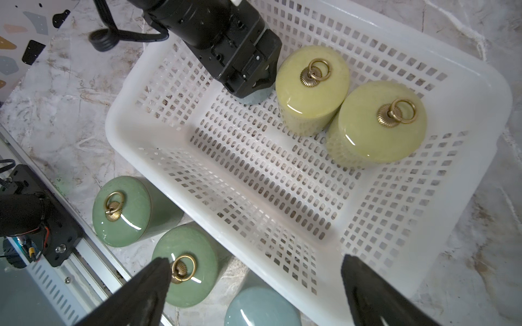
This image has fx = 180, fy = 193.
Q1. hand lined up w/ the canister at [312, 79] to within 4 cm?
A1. No.

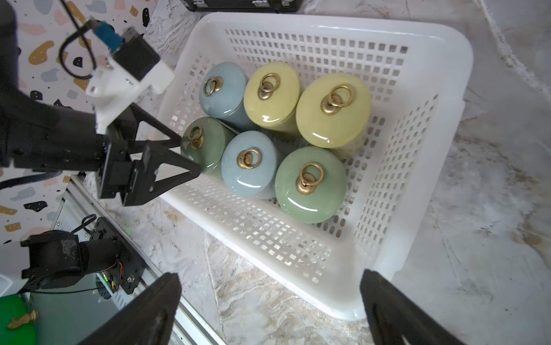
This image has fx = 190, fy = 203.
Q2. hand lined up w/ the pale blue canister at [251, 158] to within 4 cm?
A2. Yes.

